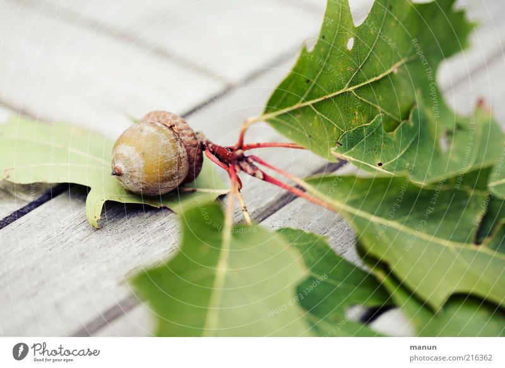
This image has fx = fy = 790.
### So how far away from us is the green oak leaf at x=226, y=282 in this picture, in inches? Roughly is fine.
7 in

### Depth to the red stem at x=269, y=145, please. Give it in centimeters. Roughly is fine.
20 cm

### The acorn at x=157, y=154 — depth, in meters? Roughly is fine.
0.19 m

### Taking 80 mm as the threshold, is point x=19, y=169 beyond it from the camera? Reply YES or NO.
YES

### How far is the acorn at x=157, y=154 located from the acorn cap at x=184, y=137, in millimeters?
10 mm

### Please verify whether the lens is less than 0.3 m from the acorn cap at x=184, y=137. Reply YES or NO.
YES

